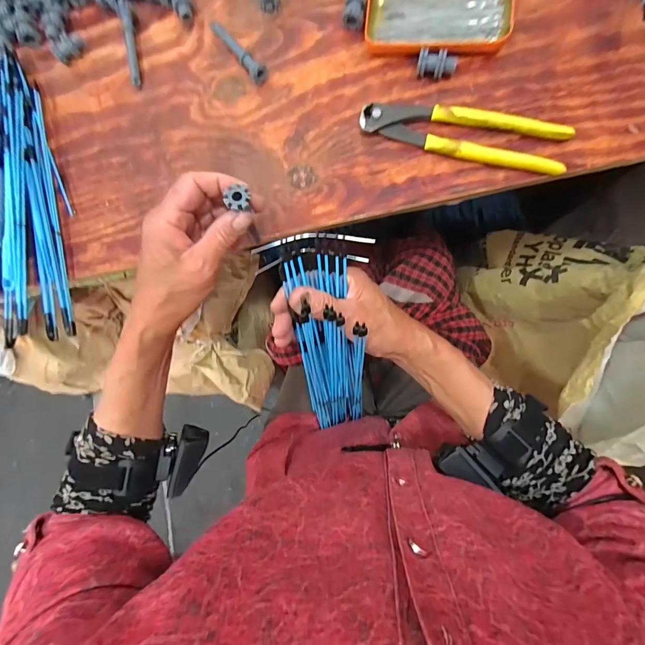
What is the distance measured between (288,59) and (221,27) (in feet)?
0.31

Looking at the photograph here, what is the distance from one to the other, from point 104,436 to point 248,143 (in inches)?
13.02

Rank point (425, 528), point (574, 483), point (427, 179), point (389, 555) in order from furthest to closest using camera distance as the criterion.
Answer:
point (427, 179) → point (574, 483) → point (425, 528) → point (389, 555)

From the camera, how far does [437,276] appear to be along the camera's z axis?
0.58 metres

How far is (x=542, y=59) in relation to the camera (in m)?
0.37

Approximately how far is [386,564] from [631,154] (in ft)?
1.41

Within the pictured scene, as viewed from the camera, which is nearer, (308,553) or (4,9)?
(308,553)

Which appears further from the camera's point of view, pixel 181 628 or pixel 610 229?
pixel 610 229

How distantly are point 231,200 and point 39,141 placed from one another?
343 millimetres

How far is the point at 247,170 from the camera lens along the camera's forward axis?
0.39 m

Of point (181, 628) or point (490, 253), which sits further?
point (490, 253)

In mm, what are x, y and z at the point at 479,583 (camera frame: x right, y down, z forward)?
(84, 140, 190)

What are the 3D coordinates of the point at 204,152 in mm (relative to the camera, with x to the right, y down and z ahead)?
(-135, -196, 408)

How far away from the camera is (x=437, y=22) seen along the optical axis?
37.7 centimetres

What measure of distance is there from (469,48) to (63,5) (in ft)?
1.63

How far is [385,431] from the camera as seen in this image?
0.45 m

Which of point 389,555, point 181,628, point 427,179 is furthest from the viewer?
point 427,179

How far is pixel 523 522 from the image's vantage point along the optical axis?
258 mm

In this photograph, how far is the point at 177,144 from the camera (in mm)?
414

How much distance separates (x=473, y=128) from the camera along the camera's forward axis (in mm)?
365

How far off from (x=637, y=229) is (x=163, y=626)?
3.778 feet

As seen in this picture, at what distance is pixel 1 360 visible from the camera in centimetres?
83.8

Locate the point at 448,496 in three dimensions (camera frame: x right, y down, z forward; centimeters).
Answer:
(9.5, 13.2, 26.9)
